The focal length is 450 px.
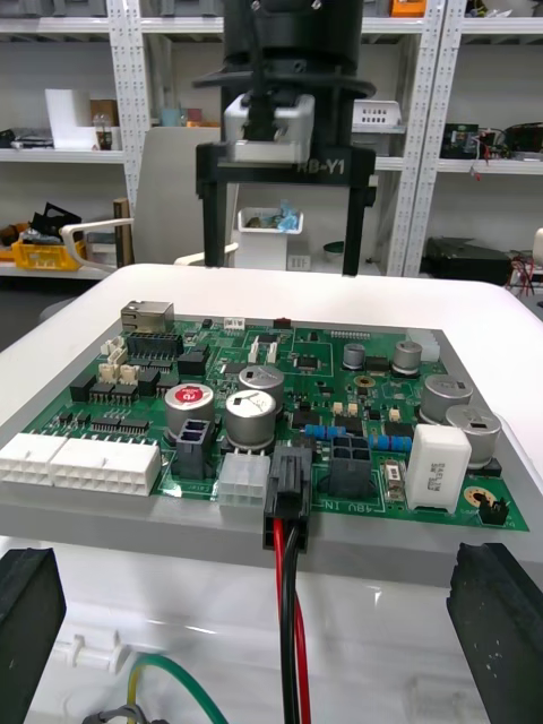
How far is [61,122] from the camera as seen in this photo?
2445mm

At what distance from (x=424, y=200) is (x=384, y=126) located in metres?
0.450

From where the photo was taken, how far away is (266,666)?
162mm

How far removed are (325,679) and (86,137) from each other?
286.9cm

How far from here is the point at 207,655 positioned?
0.162 m

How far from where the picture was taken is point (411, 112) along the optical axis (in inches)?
88.32

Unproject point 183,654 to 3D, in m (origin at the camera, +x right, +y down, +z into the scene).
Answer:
(-0.031, 0.109, 0.163)

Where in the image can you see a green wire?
(170, 670)

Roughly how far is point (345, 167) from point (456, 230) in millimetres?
2790

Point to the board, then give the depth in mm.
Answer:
(341,385), 208 mm

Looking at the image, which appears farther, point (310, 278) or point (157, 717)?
point (310, 278)

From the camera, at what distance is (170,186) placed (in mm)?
1350

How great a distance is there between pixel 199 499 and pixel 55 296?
114.08 inches

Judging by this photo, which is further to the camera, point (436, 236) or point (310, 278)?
point (436, 236)

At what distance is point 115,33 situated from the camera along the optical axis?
2.149 meters

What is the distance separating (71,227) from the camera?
136.6 centimetres

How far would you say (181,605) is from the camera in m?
0.153

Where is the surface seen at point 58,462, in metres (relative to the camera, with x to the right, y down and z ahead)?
(-0.067, 0.033, 0.142)

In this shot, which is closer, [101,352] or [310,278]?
[101,352]
